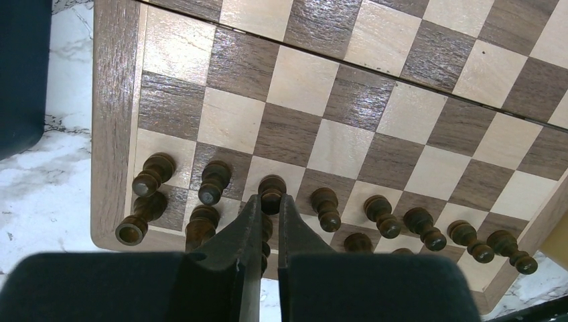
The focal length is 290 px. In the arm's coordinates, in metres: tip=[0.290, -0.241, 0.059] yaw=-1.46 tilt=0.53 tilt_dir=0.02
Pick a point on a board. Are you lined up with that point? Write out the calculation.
Board: pixel (243, 100)
Spot straight below the gripper: (272, 188)
Gap right in the image ≈ -0.014 m
Gap up in the image ≈ 0.049 m
Image right, in the arm's axes = (cos(yaw), sin(yaw)) = (cos(-1.46), sin(-1.46)) = (0.111, -0.994)
Image up, in the arm's axes = (-sin(yaw), cos(yaw)) = (0.994, 0.111)
Move = gap right × image right + gap up × image up = -0.014 × (0.111, -0.994) + 0.049 × (0.994, 0.111) = (0.047, 0.019) m
New position = tip + move = (0.290, -0.241) + (0.047, 0.019) = (0.337, -0.222) m
Distance to move = √(0.047² + 0.019²) = 0.051 m
Lined up (within 0.02 m)? 0.051 ≥ 0.02, so no
